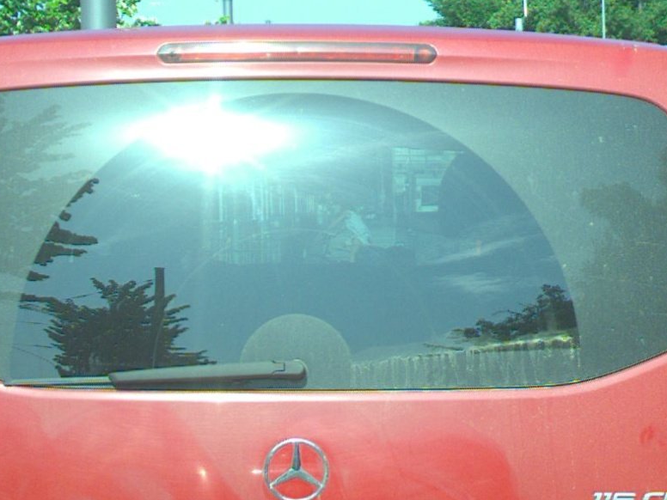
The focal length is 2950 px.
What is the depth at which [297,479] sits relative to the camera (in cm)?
497

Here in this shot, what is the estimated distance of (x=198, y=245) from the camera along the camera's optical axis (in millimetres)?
5044

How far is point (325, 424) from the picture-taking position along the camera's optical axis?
497cm

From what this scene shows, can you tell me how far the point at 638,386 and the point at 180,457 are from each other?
0.81m

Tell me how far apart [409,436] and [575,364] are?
31cm

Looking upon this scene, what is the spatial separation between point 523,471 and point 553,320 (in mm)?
266

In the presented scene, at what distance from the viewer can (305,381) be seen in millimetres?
4983

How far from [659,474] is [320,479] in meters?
0.57

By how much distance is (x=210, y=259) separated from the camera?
195 inches

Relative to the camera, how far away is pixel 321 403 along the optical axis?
4.96 meters

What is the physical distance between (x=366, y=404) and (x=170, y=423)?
0.33 metres

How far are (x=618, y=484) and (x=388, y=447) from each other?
0.39 m

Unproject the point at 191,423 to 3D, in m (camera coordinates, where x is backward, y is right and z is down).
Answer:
(-4.94, -0.24, 0.29)

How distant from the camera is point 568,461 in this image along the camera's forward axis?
16.3ft

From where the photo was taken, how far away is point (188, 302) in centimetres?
496

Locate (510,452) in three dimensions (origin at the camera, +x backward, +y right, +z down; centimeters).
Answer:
(-496, 30, 34)

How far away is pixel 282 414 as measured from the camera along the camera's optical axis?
5014 millimetres

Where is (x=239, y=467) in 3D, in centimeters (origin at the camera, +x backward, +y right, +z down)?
(-499, -16, 37)
